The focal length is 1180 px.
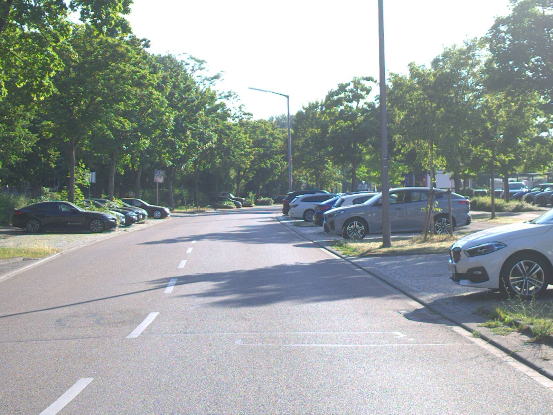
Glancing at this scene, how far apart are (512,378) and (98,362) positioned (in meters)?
3.90

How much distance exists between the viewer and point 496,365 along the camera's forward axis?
10950mm

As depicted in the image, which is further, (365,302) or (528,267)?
(365,302)

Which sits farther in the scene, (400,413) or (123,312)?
(123,312)

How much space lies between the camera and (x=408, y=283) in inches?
806

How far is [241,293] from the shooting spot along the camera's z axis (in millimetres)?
19271

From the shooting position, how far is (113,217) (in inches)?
2125

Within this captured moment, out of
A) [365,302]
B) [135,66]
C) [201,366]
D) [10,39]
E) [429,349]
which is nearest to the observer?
[201,366]

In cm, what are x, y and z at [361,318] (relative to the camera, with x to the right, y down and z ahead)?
(109, 142, 1528)

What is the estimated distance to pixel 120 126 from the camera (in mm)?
57548

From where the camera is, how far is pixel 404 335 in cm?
1328

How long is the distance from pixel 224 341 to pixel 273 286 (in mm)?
7376

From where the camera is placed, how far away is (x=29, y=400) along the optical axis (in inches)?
365

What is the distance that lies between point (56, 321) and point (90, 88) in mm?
40252

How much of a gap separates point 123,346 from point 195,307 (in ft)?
14.7

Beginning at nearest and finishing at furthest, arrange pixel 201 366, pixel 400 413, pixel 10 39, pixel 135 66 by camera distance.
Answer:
1. pixel 400 413
2. pixel 201 366
3. pixel 10 39
4. pixel 135 66

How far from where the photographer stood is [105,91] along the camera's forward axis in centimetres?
5358

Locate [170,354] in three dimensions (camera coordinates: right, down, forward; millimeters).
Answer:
(-1066, 1467, 11877)

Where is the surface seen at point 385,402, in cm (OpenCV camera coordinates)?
(83, 147, 902)

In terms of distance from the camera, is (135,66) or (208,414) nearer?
(208,414)

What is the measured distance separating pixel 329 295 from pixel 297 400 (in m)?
9.65

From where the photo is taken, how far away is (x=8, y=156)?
64.9 m

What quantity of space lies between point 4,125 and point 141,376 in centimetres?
5103
